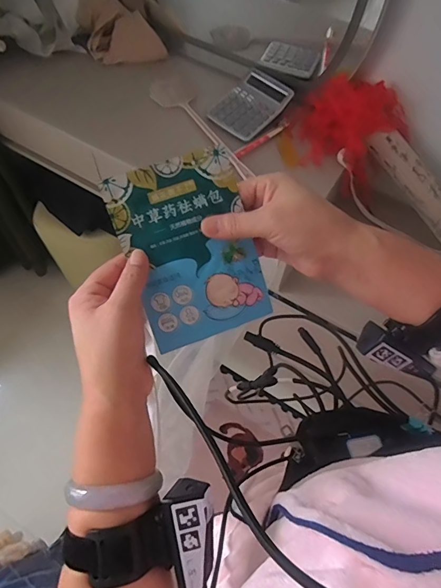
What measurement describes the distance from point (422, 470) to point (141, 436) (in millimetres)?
200

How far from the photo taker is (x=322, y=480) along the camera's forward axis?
317mm

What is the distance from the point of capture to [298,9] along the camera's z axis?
49.46 inches

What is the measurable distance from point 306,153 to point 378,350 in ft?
2.158

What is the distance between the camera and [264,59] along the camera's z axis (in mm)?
1060

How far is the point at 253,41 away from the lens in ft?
3.781

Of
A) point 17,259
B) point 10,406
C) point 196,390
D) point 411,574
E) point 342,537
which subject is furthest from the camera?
point 10,406

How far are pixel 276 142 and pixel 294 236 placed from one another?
700 millimetres

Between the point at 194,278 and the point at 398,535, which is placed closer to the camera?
the point at 398,535

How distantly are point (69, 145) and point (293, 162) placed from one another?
52.9 centimetres

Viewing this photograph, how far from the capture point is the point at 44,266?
159.1 cm

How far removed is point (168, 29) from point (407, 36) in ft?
1.997

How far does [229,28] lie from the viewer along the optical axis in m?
1.143

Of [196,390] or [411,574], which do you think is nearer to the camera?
[411,574]

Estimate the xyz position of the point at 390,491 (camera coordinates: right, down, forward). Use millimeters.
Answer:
(120, 140, 290)

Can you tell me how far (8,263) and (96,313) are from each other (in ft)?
5.049

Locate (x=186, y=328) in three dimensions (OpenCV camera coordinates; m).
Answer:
(-0.030, 0.030, 0.360)

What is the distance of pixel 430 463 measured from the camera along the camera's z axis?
277 mm

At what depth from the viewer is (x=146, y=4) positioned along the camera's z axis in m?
1.071

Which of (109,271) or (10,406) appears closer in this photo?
(109,271)

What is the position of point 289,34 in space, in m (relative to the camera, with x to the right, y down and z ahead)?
(0.216, -0.816, 1.283)

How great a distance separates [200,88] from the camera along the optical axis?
1013 mm

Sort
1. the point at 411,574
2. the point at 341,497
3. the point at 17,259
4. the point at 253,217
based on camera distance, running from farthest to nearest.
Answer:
the point at 17,259 → the point at 253,217 → the point at 341,497 → the point at 411,574
